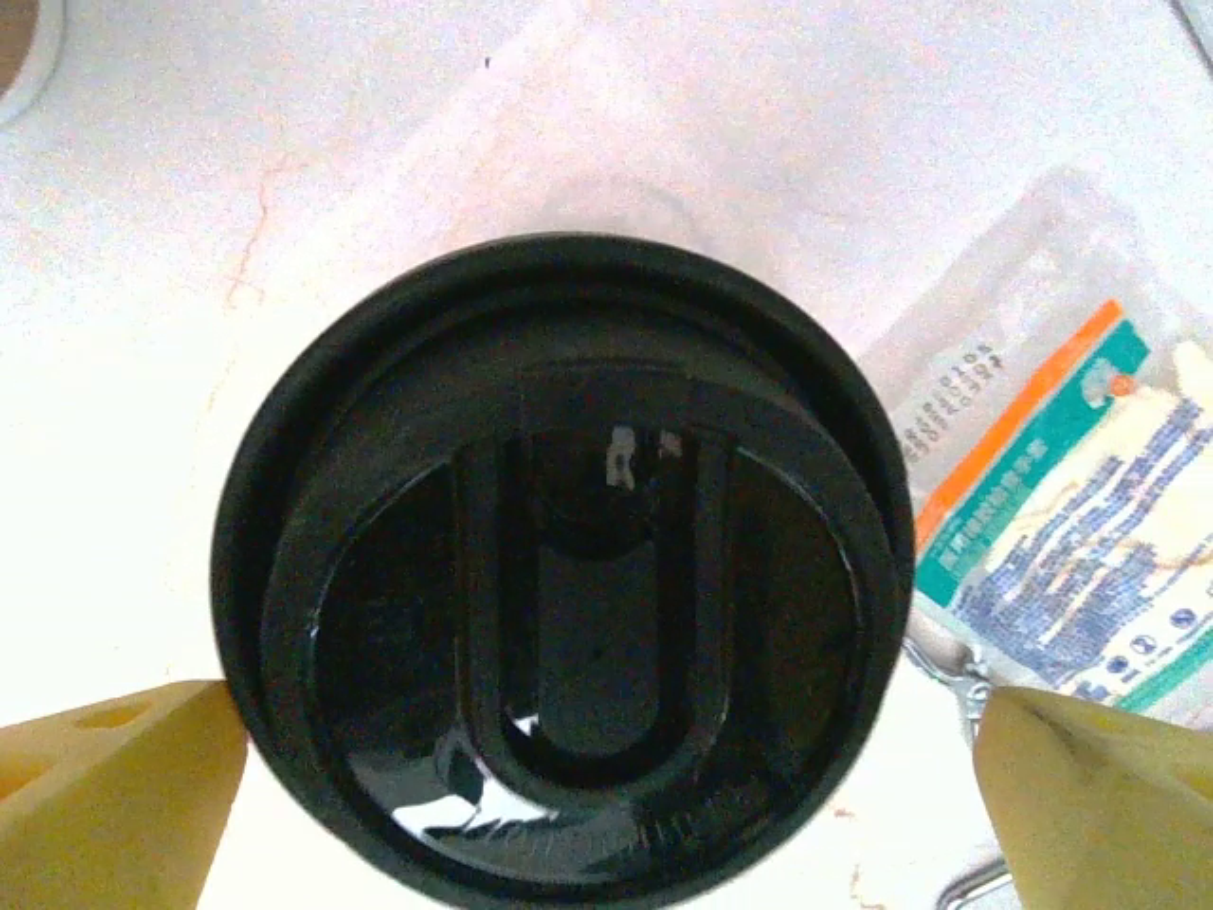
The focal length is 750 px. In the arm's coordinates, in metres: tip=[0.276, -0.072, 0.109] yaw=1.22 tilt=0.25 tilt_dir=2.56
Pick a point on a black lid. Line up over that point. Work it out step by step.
Black lid: at (569, 571)
Going straight down, the gripper lands at: (613, 721)
Offset right in the image ~ -0.005 m
Offset up in the image ~ 0.020 m
Image right, in the arm's axes = (cos(yaw), sin(yaw)) = (cos(1.22), sin(1.22)) = (0.344, 0.939)
Image up, in the arm's axes = (-sin(yaw), cos(yaw)) = (-0.939, 0.344)
Move = offset right * image right + offset up * image up = -0.005 * (0.344, 0.939) + 0.020 * (-0.939, 0.344) = (-0.020, 0.002) m
Goal = tip + move = (0.276, -0.072) + (-0.020, 0.002) = (0.256, -0.070) m
Distance to move = sqrt((-0.020)**2 + 0.002**2) = 0.02010 m
Lined up before moving (within 0.02 m)? 0.02010 >= 0.02, so no
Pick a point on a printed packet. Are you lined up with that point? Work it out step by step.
Printed packet: at (1073, 512)
Going straight down, the gripper lands at: (613, 721)
Offset right in the image ~ 0.122 m
Offset up in the image ~ -0.002 m
Image right, in the arm's axes = (cos(yaw), sin(yaw)) = (cos(1.22), sin(1.22)) = (0.344, 0.939)
Image up, in the arm's axes = (-sin(yaw), cos(yaw)) = (-0.939, 0.344)
Move = offset right * image right + offset up * image up = 0.122 * (0.344, 0.939) + (-0.002) * (-0.939, 0.344) = (0.044, 0.114) m
Goal = tip + move = (0.276, -0.072) + (0.044, 0.114) = (0.320, 0.042) m
Distance to move = sqrt(0.044**2 + 0.114**2) = 0.122 m
Lined up (within 0.02 m)? 0.122 >= 0.02, so no
